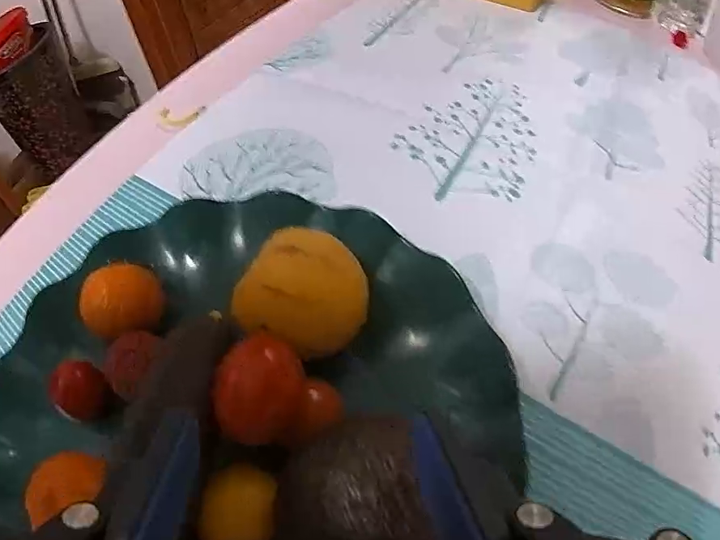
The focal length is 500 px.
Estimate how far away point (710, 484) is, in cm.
15.5
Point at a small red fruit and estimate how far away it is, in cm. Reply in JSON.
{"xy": [76, 389], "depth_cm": 20.0}
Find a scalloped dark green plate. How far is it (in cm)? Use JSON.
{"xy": [427, 348], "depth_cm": 19.9}
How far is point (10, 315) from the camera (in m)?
0.260
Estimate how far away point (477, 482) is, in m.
0.086
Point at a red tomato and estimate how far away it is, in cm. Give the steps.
Pixel: (261, 374)
Edge pixels: (246, 444), (269, 335)
Size in pixels = sqrt((269 - 246)^2 + (444 - 335)^2) = 111 px
True size: about 3.8 cm
Depth = focal length * true size / size in pixels = 500 * 3.8 / 111 = 17.1 cm
